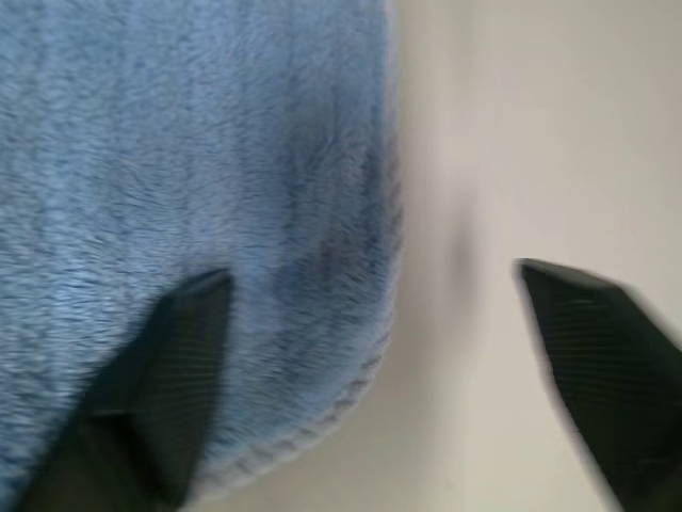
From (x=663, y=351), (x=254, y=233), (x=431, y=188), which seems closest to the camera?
(x=663, y=351)

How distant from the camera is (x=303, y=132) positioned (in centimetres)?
10.9

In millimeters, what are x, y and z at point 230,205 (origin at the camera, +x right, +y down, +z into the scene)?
(-25, -12, 99)

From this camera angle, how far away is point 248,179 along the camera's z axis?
10.2 cm

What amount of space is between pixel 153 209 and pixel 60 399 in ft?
0.14

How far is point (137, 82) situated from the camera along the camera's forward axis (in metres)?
0.09

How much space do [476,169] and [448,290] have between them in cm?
4.8

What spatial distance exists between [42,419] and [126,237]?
3.7cm

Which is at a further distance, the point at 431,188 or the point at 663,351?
the point at 431,188

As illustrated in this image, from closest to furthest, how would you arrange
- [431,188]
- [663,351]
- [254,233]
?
[663,351], [254,233], [431,188]

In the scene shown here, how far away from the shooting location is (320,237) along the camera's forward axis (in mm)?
110

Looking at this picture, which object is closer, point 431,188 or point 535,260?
point 535,260

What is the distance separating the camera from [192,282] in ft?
0.27

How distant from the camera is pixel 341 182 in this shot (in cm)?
11.3

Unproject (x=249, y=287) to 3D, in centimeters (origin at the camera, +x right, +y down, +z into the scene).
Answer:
(-2.1, 0.8, 10.1)

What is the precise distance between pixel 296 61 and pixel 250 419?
0.09m

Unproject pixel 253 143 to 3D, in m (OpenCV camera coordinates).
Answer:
(-0.020, -0.027, 0.102)

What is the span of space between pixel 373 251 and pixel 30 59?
0.289 ft

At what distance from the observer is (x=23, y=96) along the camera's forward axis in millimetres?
81

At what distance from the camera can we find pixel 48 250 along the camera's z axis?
8.3 cm

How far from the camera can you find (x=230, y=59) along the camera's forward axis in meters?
0.10

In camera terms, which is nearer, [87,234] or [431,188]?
[87,234]
